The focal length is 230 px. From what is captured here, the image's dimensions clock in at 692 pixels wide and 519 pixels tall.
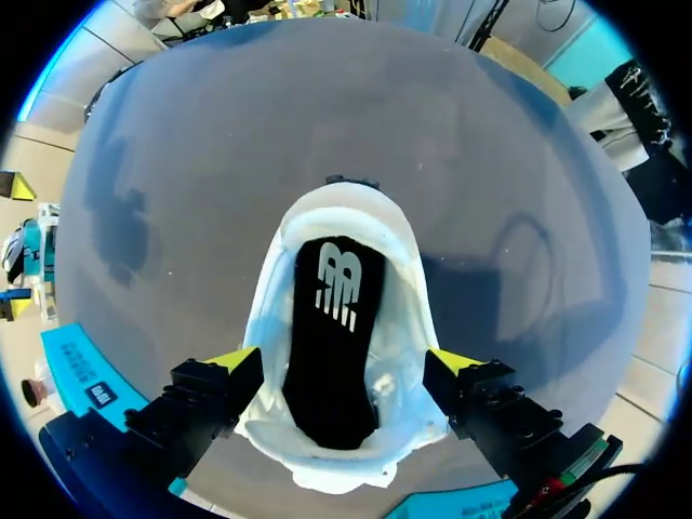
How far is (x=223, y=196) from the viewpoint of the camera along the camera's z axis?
0.197 m

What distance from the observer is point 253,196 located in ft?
0.641

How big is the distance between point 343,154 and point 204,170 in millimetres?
149

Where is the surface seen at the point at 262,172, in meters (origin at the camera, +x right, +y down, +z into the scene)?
(-0.077, -0.087, 0.194)

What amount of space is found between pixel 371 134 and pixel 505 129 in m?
0.162

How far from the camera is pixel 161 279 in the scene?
0.206 m

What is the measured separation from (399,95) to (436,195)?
114 mm

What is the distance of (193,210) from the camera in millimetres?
200

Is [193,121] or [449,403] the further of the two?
[193,121]

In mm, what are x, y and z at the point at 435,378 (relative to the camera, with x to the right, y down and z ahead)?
(40, 50, 85)

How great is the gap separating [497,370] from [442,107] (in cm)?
23.8

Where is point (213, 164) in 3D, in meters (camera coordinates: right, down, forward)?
(-0.138, -0.105, 0.196)

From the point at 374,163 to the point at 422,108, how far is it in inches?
3.38

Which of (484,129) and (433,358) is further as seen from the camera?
(484,129)

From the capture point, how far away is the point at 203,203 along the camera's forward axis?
0.199 m

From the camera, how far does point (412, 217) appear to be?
0.188 meters

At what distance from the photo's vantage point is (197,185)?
198mm

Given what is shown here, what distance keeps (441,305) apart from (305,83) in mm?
265

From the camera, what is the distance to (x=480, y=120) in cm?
17.9

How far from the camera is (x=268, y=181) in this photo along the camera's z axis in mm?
194

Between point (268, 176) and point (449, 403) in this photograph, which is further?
point (268, 176)
